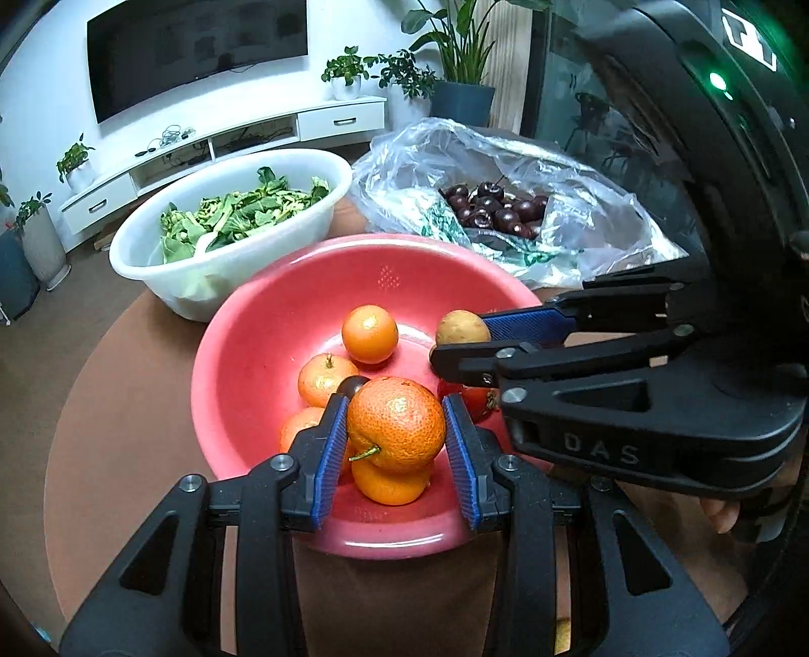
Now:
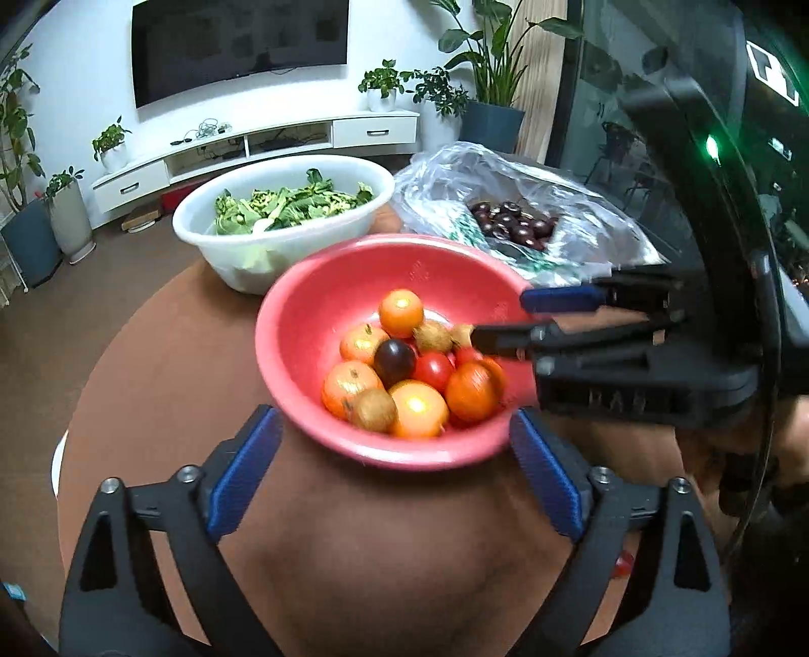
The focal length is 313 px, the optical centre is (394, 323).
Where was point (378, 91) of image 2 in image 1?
[342, 79]
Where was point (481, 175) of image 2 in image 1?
[454, 155]
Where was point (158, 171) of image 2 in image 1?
[124, 185]
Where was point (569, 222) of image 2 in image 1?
[560, 202]
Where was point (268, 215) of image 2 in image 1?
[213, 228]
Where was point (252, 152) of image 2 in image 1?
[217, 154]
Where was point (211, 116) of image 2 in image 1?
[173, 123]
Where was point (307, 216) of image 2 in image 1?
[254, 225]
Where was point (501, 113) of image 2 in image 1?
[471, 91]
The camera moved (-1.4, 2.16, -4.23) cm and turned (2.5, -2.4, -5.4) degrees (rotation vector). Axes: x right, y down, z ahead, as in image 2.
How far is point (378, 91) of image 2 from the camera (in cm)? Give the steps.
Match in image 1: (342, 79)
Lens distortion: too large to triangulate
Estimated depth ≈ 143.8 cm
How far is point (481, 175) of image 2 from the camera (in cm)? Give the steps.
Match in image 1: (454, 155)
Lens distortion: too large to triangulate
Estimated depth ≈ 32.6 cm
